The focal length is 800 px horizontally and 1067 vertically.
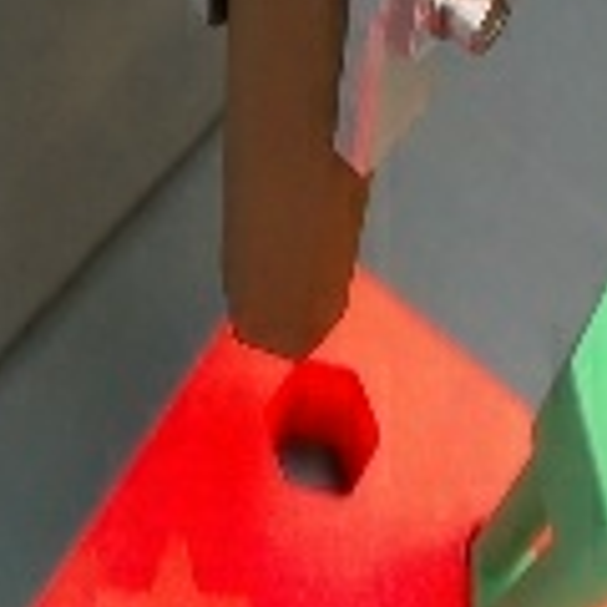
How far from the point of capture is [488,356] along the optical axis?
1.069 feet

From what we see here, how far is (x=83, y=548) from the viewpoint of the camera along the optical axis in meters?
0.233

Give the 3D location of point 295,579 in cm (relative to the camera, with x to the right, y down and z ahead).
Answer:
(-0.3, 5.9, 23.6)

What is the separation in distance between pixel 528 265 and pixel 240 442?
15.5 cm

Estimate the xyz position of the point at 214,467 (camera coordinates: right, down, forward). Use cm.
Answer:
(-2.7, 3.7, 24.6)

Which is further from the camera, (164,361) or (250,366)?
(164,361)

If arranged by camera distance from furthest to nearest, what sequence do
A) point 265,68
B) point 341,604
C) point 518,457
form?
point 518,457, point 341,604, point 265,68

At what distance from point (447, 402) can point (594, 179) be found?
0.488 ft

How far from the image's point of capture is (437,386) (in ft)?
0.861

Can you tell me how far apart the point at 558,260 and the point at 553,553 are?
19.3 centimetres

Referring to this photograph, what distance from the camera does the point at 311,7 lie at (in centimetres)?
13.4

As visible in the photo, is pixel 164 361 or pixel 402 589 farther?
pixel 164 361

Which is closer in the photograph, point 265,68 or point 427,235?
point 265,68

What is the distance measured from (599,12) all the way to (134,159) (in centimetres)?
24.3

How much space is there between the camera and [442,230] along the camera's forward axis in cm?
34.6

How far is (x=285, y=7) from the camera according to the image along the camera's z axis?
0.136 m

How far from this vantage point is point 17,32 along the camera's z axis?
287 millimetres

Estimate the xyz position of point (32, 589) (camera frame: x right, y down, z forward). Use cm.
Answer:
(-9.4, 7.4, 27.6)

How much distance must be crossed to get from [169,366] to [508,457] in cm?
13.0

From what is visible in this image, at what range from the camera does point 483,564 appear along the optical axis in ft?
0.747

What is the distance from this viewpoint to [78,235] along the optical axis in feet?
1.025

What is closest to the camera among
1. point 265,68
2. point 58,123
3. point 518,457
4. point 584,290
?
point 265,68

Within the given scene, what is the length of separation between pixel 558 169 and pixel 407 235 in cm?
7.8
